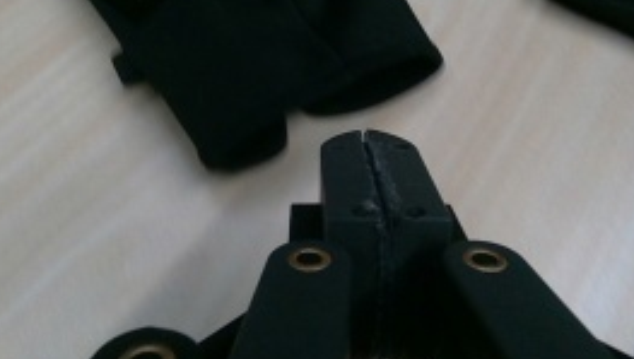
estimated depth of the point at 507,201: 158 millimeters
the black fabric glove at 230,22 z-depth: 152 millimeters
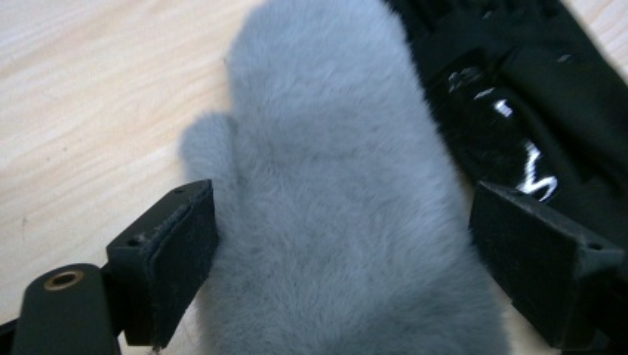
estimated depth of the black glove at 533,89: 128 millimeters
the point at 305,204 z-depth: 115 millimeters
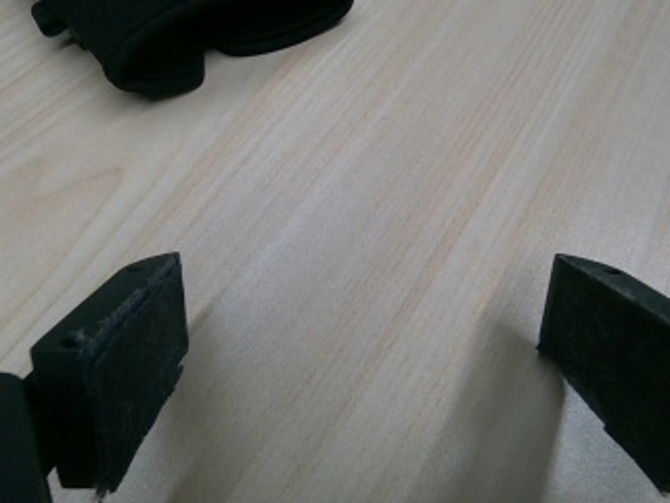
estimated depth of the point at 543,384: 102 millimeters
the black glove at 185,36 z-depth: 139 millimeters
